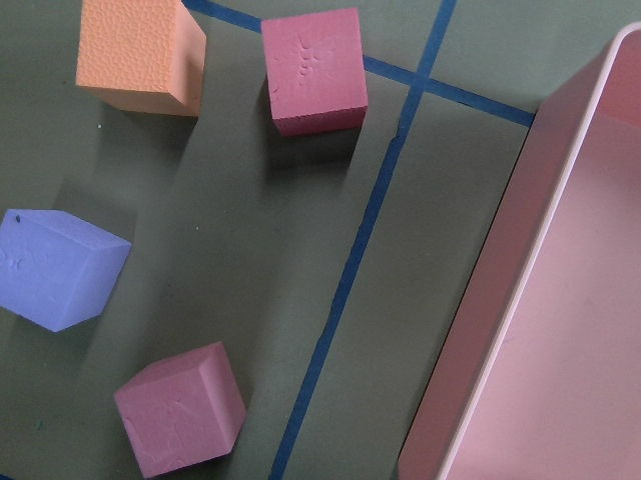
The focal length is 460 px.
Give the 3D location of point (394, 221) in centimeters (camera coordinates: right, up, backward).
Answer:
(5.4, 1.3, -34.3)

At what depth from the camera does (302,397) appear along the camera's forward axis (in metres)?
0.350

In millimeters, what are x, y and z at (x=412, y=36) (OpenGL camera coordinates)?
(66, 148, -338)

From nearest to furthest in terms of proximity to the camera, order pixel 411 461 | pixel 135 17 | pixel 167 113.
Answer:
pixel 135 17, pixel 411 461, pixel 167 113

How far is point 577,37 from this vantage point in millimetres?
335

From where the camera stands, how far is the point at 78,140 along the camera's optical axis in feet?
1.142

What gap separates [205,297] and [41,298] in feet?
0.350

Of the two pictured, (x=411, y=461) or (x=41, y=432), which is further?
(x=41, y=432)

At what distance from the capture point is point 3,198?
351 mm

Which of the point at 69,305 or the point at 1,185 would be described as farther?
the point at 1,185

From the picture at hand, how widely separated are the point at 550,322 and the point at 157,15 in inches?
13.37

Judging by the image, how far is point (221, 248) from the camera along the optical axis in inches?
13.69

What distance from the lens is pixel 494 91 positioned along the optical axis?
1.108 feet

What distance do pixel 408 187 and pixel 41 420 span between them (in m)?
0.333

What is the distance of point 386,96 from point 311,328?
0.594 ft

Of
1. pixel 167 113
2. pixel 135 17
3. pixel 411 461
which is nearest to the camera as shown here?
pixel 135 17

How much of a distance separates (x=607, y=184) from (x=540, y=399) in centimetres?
16.6

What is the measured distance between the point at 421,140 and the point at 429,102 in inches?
1.11

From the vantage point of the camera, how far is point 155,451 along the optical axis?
0.296 m

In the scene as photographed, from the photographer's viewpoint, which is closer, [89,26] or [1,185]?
[89,26]

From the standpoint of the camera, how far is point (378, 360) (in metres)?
0.347

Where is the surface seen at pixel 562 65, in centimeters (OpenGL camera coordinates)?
(17.5, 12.6, -33.5)

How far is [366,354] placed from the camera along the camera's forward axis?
347mm
